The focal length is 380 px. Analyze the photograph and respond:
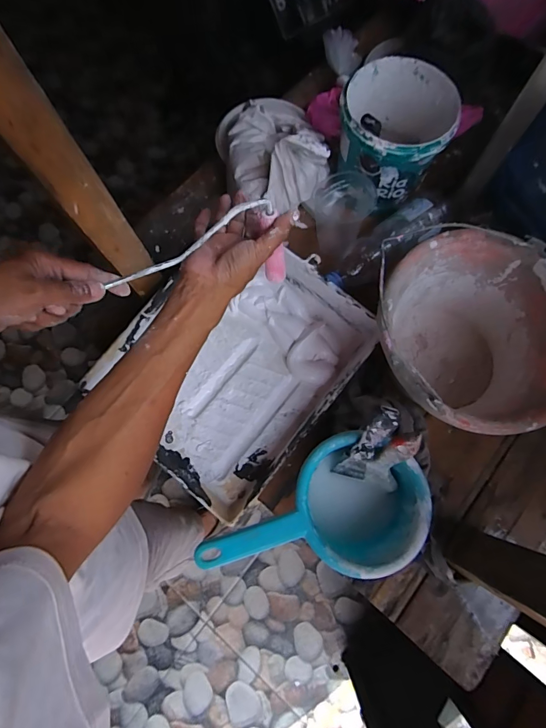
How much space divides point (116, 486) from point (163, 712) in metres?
1.208

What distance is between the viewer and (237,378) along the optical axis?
57.0 centimetres

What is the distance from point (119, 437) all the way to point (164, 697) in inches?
47.80

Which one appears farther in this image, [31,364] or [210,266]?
[31,364]

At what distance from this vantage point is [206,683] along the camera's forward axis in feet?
3.700

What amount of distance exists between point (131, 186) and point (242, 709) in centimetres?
184.5

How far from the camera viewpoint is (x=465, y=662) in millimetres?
491

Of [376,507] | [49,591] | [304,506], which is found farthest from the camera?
[376,507]

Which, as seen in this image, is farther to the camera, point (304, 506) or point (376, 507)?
point (376, 507)

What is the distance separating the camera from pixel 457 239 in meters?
0.462

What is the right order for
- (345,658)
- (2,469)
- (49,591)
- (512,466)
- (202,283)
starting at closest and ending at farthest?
(49,591) < (2,469) < (202,283) < (512,466) < (345,658)

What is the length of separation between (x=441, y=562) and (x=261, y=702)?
3.237 ft

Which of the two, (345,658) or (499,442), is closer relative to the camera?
(499,442)

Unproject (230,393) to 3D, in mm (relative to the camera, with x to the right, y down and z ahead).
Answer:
(-61, 41, 565)

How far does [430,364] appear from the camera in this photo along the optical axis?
1.881ft

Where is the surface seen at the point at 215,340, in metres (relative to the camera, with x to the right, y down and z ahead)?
(-0.087, -0.038, 0.582)

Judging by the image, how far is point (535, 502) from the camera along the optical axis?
1.733ft

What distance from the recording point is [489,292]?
1.735 ft

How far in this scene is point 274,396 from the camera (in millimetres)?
564

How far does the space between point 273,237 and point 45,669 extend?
0.355 m

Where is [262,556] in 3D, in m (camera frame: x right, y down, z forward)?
(-0.030, 0.593, 1.208)

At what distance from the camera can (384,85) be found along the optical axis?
0.569 metres

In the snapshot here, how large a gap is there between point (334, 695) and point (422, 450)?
3.388ft
